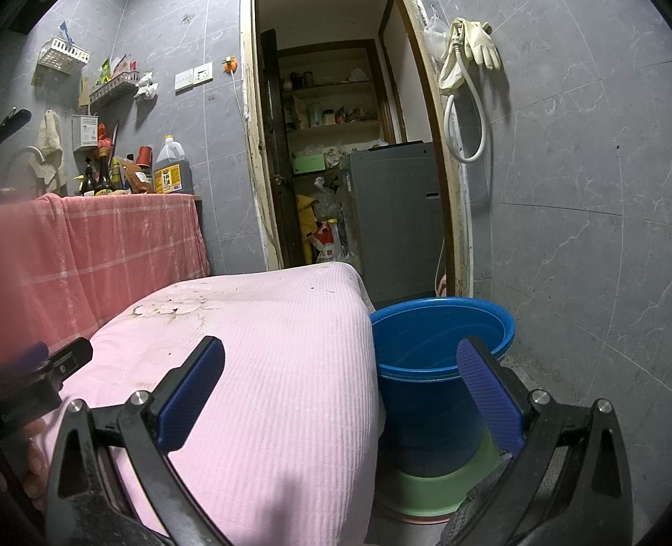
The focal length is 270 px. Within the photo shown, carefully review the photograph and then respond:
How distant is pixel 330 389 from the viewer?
0.213 metres

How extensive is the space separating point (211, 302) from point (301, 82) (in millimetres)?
2252

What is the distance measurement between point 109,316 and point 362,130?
2.170 meters

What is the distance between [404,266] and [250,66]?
1.166m

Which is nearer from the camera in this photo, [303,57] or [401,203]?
[401,203]

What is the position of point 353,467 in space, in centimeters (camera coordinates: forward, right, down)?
(15.3, 1.2, 13.7)

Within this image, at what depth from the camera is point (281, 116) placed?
1.587 m

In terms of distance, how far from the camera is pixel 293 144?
1998 mm

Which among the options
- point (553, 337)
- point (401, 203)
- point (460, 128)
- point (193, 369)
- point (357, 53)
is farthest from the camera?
point (357, 53)

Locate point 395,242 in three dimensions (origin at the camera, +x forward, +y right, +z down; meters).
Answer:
(1.317, 0.296, -0.151)

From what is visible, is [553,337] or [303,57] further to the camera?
[303,57]

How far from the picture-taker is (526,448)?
4.5 cm

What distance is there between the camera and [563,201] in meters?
0.501

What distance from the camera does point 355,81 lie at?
184.1cm

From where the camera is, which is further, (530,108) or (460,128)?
(460,128)

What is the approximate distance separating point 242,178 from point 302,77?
5.494 ft

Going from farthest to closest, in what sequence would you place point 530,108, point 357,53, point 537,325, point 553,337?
point 357,53 → point 537,325 → point 553,337 → point 530,108

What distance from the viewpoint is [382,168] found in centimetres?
122.4

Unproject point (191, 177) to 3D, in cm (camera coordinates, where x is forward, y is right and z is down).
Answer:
(85.7, -53.7, -35.1)

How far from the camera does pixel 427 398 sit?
0.989ft

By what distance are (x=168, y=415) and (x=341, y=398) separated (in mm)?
167

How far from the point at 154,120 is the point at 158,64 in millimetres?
293

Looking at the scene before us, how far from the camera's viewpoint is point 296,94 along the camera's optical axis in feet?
6.245
